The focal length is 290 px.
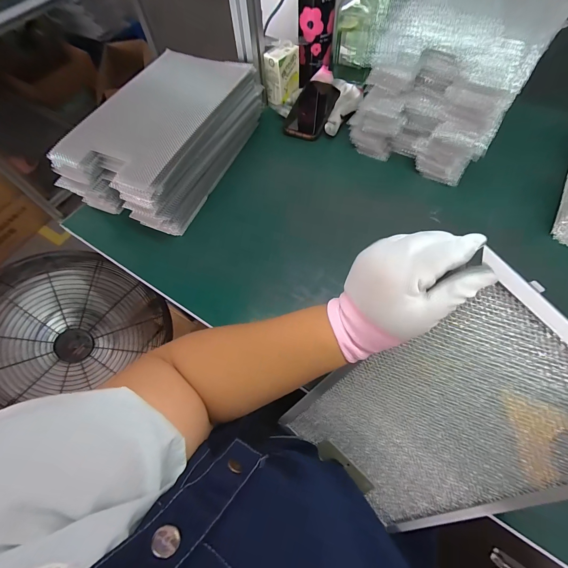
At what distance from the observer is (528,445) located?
0.851 ft

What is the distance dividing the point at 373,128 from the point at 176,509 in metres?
0.584

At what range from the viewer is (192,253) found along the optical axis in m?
0.521

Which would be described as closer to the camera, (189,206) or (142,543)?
(142,543)

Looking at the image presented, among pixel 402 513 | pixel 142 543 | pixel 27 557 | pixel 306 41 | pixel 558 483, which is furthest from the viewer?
pixel 306 41

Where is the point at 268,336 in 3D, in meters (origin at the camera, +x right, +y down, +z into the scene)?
(-0.015, 0.053, 0.298)

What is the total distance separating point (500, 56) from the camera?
388 mm

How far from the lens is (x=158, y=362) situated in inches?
10.92

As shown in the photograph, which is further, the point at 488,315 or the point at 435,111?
the point at 435,111

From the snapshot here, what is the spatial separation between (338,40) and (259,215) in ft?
1.406

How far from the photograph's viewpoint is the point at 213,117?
513 millimetres

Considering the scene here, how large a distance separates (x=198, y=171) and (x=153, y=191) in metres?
0.107

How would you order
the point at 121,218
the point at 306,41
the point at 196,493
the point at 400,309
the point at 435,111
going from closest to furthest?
the point at 196,493 < the point at 400,309 < the point at 435,111 < the point at 121,218 < the point at 306,41

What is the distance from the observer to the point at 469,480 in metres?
0.305

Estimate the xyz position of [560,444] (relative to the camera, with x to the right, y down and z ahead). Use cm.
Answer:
(23.0, 13.4, 24.4)

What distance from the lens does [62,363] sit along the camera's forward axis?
699 millimetres

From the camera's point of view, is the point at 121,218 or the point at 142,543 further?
the point at 121,218

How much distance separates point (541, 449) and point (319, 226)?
1.390ft

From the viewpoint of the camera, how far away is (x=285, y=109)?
2.061 ft

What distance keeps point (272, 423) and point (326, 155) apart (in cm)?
51.0

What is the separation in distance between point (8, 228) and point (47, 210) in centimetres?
18.4

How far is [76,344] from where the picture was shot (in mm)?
704

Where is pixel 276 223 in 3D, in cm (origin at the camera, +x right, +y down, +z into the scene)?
(-1.4, -11.1, 53.2)
